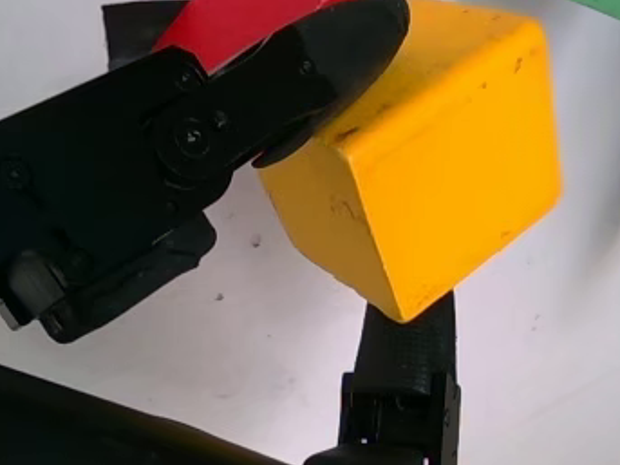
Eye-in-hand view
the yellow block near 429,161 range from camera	14 centimeters
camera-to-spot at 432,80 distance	14 centimeters
